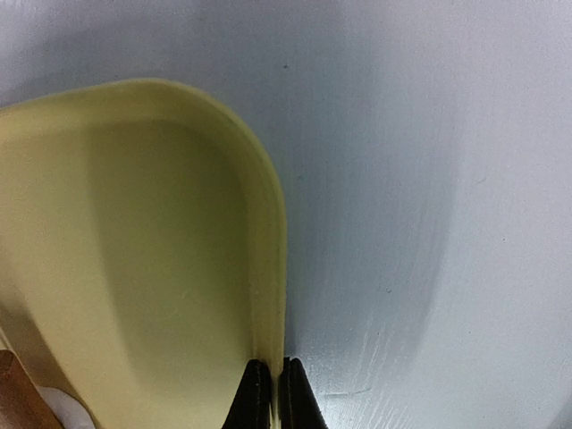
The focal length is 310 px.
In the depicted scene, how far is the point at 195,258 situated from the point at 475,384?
13.4 cm

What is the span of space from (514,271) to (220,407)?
0.12 m

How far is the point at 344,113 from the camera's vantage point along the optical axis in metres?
0.07

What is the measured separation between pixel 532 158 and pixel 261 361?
11.5 cm

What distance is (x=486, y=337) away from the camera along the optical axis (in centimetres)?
9.9

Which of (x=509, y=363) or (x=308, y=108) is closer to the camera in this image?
(x=308, y=108)

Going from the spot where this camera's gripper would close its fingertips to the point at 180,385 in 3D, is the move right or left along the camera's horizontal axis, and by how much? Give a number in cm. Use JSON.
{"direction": "left", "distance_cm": 4.0}

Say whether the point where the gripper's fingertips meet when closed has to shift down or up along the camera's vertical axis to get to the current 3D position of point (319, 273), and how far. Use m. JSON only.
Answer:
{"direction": "up", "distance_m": 0.035}

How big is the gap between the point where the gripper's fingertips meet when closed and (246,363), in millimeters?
14

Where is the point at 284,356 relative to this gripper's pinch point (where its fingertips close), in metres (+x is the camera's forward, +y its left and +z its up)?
(0.001, 0.001, 0.004)

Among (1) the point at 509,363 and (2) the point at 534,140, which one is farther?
(1) the point at 509,363

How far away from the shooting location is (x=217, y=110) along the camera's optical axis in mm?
74

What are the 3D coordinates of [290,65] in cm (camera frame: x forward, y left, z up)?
(7.2, -0.3, 3.8)

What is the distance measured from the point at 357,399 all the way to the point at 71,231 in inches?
4.70

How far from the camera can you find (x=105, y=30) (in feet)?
0.22

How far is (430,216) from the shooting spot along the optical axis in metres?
0.08

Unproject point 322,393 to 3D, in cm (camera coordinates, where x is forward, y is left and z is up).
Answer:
(10.2, -1.6, -6.7)

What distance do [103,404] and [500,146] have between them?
0.18 m

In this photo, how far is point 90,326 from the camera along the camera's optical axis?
0.303 ft

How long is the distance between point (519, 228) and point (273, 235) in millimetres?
86

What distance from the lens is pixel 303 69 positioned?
0.07 metres

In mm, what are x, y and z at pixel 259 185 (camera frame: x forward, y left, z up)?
(80, 5, 8)

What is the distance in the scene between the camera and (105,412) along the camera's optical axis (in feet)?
0.35

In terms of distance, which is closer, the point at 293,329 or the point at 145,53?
the point at 145,53

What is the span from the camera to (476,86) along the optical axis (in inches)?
2.87
